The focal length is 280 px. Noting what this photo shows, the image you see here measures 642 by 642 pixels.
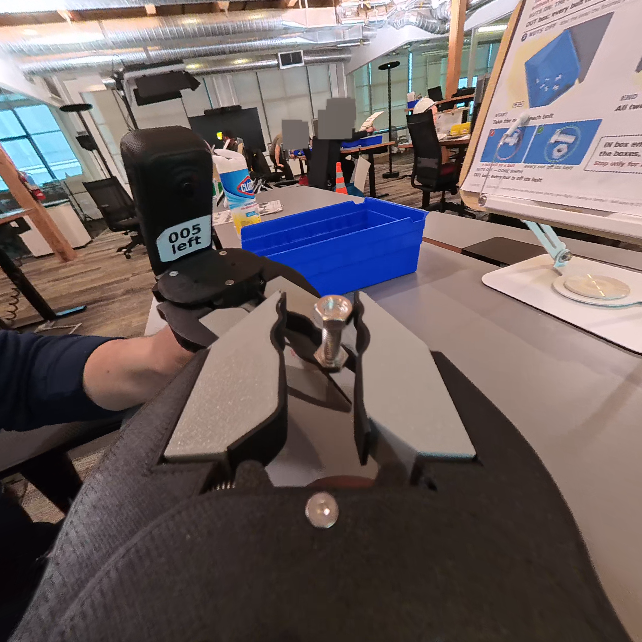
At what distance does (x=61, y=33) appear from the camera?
3.773 metres

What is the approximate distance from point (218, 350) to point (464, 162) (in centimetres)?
45.2

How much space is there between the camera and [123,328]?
2.144m

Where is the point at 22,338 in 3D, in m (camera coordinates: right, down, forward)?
(-0.332, 0.018, 0.308)

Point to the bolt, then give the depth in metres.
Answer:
(330,335), 0.132 metres

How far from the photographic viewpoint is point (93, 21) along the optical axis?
3840mm

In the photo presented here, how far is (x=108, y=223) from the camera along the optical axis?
3.637 metres

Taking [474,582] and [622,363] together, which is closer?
[474,582]

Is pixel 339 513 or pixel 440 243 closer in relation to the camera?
pixel 339 513

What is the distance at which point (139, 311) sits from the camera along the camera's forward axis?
2349mm

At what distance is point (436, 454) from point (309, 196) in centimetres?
142.4

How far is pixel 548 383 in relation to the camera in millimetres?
261

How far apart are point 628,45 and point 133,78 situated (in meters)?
1.683

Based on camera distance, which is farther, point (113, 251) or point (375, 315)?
point (113, 251)

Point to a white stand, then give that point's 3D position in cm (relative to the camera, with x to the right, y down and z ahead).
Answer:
(561, 304), at (30.6, -2.2, 35.0)

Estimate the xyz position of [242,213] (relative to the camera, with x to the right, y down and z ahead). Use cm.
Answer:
(-22.9, -31.8, 80.6)

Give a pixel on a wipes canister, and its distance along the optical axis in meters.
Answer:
(241, 201), 0.790 meters

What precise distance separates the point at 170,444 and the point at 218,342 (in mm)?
38

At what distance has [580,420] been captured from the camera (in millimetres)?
228

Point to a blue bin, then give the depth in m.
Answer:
[334, 262], 0.419 m

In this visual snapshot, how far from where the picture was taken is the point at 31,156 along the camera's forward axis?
4.941 m

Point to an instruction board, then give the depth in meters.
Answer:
(579, 98), 0.264 meters
